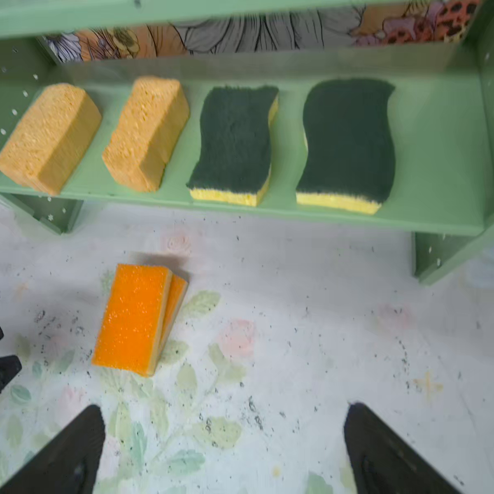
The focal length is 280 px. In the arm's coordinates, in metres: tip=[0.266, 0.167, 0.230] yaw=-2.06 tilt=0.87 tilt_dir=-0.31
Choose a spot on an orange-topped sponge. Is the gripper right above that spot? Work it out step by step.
Orange-topped sponge: pixel (129, 338)
Where the gripper would land: (264, 393)
Gap right in the image: about -0.145 m
Gap up in the image: about 0.053 m
Image right, in the arm's axes = (cos(yaw), sin(yaw)) = (cos(-2.06), sin(-2.06)) = (-0.470, -0.883)
Image up, in the arm's axes = (-sin(yaw), cos(yaw)) = (0.883, -0.470)
Move = gap right * image right + gap up * image up = -0.145 * (-0.470, -0.883) + 0.053 * (0.883, -0.470) = (0.115, 0.103) m
Goal = tip + move = (0.266, 0.167) + (0.115, 0.103) = (0.381, 0.270) m
Distance to move = sqrt(0.115^2 + 0.103^2) = 0.154 m
Lined up (within 0.02 m)? 0.154 >= 0.02, so no
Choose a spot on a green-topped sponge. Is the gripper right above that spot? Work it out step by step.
Green-topped sponge: pixel (349, 170)
Where the gripper would land: (264, 393)
Gap right in the image: about 0.082 m
Gap up in the image: about 0.150 m
Image right, in the arm's axes = (cos(yaw), sin(yaw)) = (cos(-2.06), sin(-2.06)) = (-0.470, -0.883)
Image up, in the arm's axes = (-sin(yaw), cos(yaw)) = (0.883, -0.470)
Move = gap right * image right + gap up * image up = 0.082 * (-0.470, -0.883) + 0.150 * (0.883, -0.470) = (0.094, -0.143) m
Goal = tip + move = (0.266, 0.167) + (0.094, -0.143) = (0.360, 0.024) m
Distance to move = sqrt(0.094^2 + (-0.143)^2) = 0.171 m
Lined up (within 0.02 m)? 0.171 >= 0.02, so no
